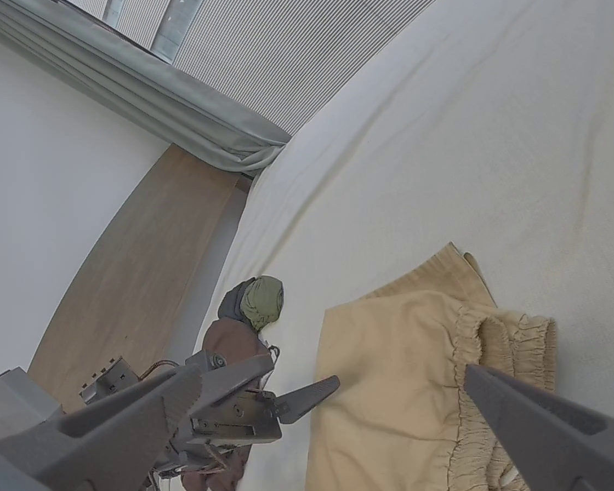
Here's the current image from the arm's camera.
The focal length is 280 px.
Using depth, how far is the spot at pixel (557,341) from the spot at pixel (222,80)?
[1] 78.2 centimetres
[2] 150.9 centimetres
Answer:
2
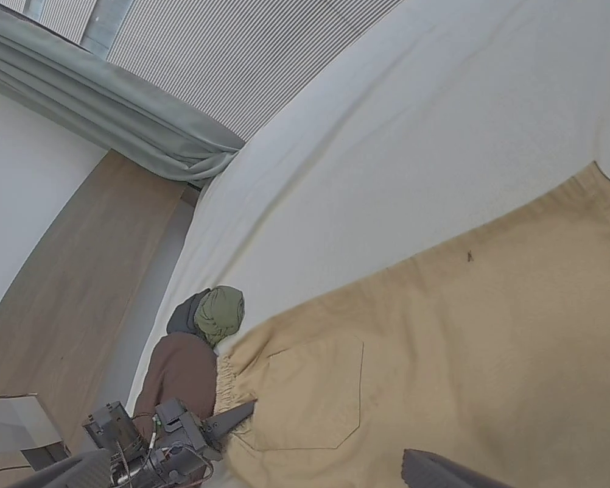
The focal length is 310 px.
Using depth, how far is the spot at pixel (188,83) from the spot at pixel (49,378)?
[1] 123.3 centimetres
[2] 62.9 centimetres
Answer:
1
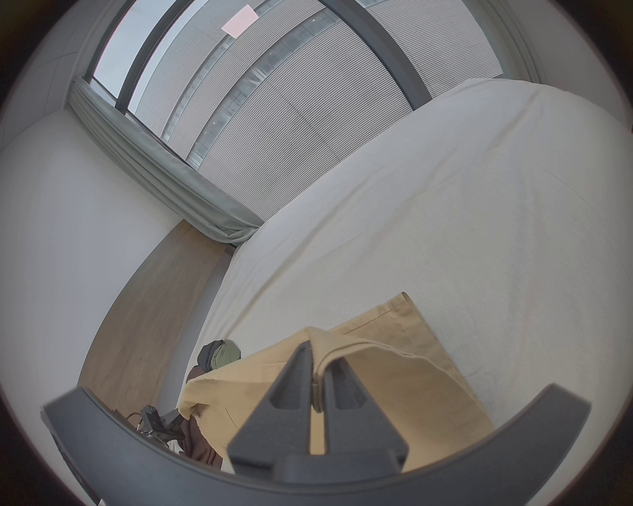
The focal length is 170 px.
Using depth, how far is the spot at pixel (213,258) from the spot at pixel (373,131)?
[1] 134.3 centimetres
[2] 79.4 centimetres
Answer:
1
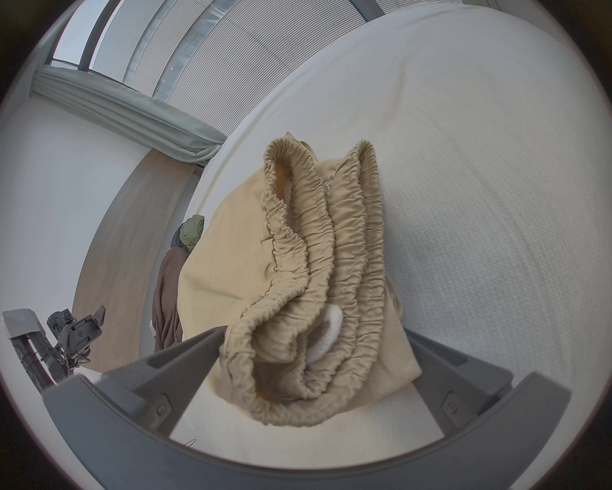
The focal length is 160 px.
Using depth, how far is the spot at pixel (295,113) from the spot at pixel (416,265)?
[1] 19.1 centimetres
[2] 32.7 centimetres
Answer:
2
